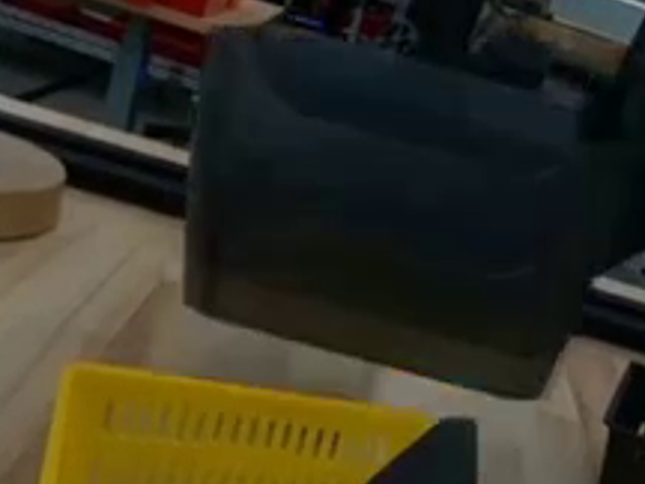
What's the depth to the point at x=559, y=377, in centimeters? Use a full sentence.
The point at x=559, y=377 sits 64.9 cm from the camera.

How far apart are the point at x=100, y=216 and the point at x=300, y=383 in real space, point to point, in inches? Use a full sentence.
The real-world distance between the point at x=100, y=216 and the point at x=300, y=383 is approximately 9.6 in.

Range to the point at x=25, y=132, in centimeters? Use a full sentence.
From the viewpoint of this photo, the point at x=25, y=132 is 86.2 cm away.

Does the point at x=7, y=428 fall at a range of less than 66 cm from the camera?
yes

